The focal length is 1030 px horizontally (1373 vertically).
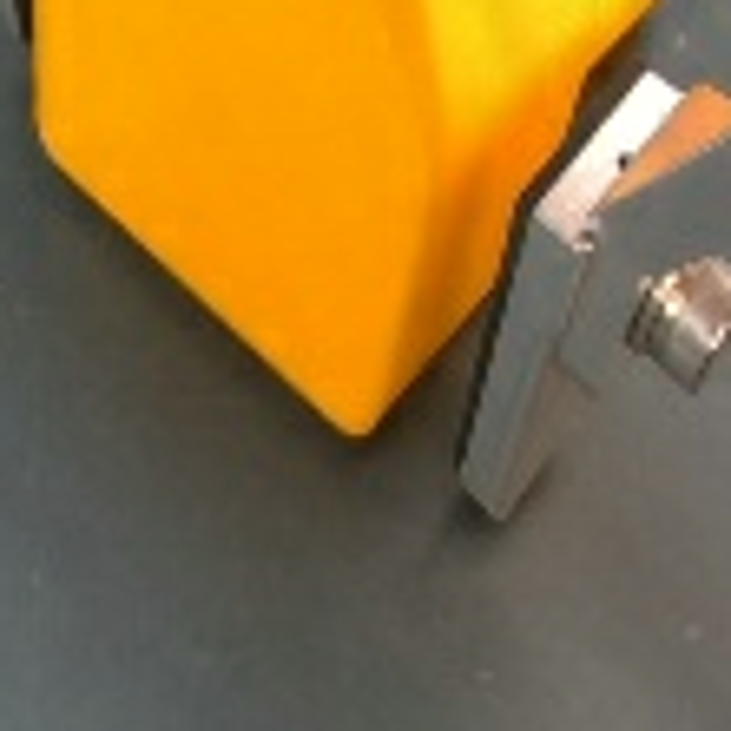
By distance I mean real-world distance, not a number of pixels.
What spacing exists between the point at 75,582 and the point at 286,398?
3.5cm

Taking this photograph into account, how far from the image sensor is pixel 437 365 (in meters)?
0.148

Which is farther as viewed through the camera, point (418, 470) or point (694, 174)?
point (418, 470)

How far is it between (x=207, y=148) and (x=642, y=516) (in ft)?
0.220

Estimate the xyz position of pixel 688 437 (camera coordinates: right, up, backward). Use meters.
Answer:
(0.044, -0.008, -0.149)

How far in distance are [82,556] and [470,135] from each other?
2.34 inches

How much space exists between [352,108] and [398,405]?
0.040 m

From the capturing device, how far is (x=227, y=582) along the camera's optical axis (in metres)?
0.126

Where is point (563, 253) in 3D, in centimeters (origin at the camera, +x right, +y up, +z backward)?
(2.1, 0.9, -11.6)

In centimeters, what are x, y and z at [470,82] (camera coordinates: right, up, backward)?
(1.1, 2.3, -11.6)

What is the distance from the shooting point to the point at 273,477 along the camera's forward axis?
0.440ft

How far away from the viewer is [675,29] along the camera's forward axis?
196 mm

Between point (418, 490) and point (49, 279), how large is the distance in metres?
0.057

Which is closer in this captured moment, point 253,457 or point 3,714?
point 3,714

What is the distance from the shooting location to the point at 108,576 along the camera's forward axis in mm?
123

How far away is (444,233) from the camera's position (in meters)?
0.120

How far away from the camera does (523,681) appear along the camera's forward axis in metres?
0.126

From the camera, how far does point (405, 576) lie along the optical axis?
0.427 ft

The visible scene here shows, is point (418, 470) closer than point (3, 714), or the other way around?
point (3, 714)

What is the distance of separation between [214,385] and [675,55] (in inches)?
3.97

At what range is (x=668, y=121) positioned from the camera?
0.114m
